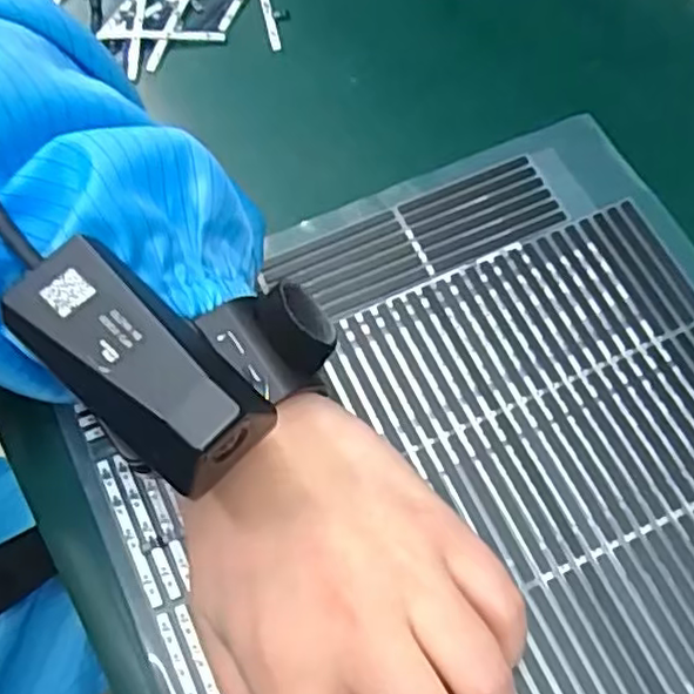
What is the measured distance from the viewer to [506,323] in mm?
283

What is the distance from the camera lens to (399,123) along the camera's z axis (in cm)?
34.3

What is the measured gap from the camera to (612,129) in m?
0.331

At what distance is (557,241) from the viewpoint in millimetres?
302

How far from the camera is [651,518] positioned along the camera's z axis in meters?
0.237

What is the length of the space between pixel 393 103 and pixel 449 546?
0.223 metres

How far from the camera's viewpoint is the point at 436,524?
0.202 meters

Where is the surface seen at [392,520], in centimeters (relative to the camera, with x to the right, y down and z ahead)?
(1.3, 5.1, 19.9)

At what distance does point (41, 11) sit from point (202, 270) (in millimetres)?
89

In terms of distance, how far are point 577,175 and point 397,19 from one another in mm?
123

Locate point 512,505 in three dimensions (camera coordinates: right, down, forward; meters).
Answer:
(0.060, 0.058, 0.247)

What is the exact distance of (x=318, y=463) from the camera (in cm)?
21.3

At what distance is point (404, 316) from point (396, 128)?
0.096m

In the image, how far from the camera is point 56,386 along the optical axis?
256 mm

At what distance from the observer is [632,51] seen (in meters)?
0.349

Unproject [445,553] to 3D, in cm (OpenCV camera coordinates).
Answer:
(2.8, 6.0, 19.6)

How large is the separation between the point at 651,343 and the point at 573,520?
78 millimetres
